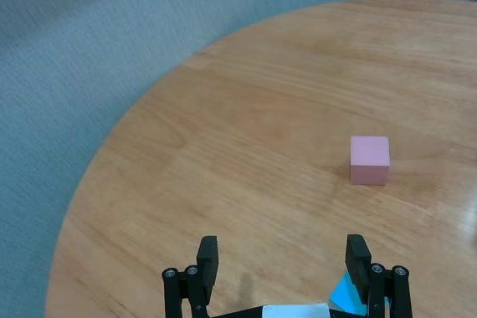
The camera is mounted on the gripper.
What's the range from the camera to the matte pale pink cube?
Around 26.8 cm
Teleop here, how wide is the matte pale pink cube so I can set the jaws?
Around 3.0 cm
